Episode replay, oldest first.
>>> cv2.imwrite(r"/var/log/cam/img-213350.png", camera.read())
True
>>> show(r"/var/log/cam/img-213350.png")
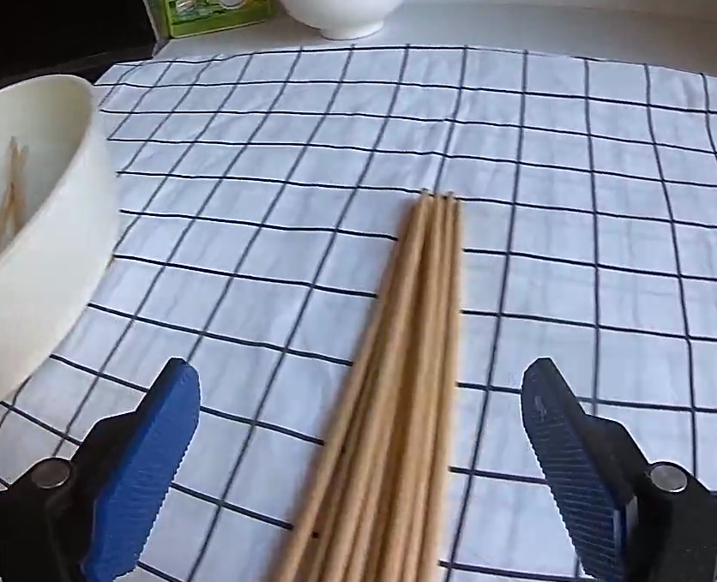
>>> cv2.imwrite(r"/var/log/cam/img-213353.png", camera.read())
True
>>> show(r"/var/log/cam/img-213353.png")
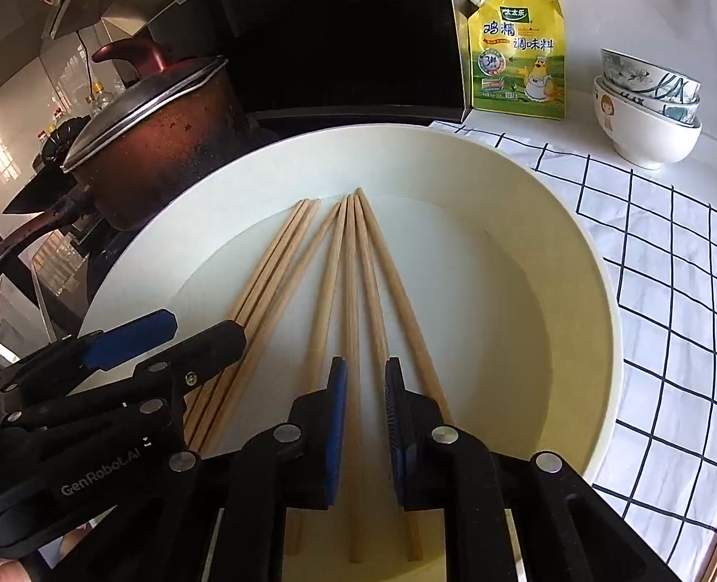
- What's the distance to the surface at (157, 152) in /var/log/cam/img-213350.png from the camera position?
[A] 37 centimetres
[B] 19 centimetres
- A
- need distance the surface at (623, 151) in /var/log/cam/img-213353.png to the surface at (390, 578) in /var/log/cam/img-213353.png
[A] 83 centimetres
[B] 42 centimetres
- B
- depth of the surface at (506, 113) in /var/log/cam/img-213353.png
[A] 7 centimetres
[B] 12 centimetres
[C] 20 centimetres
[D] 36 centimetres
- D
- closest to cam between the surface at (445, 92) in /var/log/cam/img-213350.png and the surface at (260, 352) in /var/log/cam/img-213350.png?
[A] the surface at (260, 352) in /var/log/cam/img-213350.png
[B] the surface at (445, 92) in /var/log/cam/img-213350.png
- A
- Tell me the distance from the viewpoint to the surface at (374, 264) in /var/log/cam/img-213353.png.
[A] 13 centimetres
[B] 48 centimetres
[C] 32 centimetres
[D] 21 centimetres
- D
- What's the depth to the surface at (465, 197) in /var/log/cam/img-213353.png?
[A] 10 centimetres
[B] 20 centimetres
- B
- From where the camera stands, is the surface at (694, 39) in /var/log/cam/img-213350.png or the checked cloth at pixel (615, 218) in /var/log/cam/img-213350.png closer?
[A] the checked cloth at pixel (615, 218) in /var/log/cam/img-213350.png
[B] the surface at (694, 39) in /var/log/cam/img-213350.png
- A
